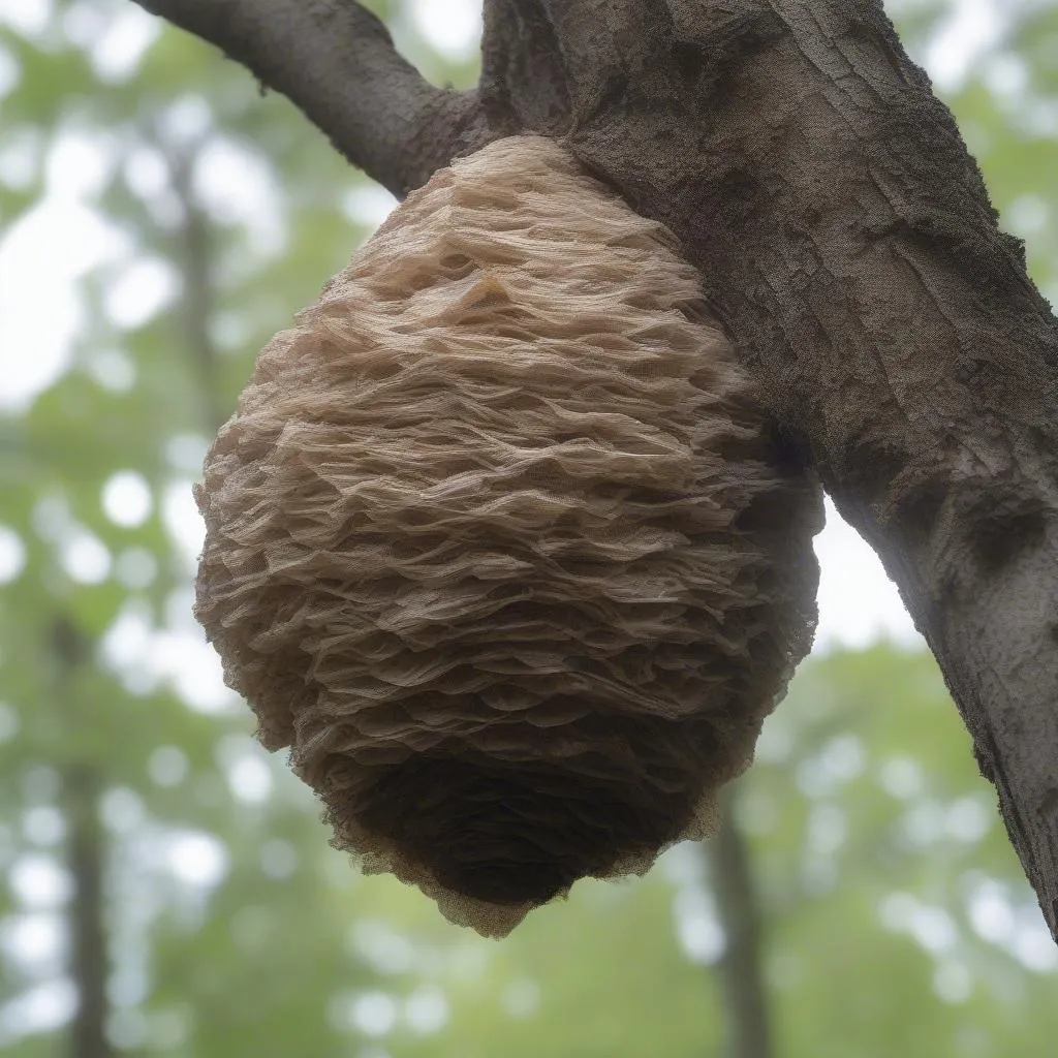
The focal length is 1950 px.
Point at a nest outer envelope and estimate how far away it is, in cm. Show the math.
Position in the image: (507, 542)
Endpoints: (500, 143), (514, 924)
Span in pixels = √((514 - 500)² + (924 - 143)²) = 781 px
Actual span ≈ 44.0 cm
Depth = focal length × actual span / span in pixels = 1950 × 44.0 / 781 = 109.9 cm
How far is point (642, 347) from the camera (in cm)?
111.7
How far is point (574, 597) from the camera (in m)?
1.050
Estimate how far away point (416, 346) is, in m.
1.108
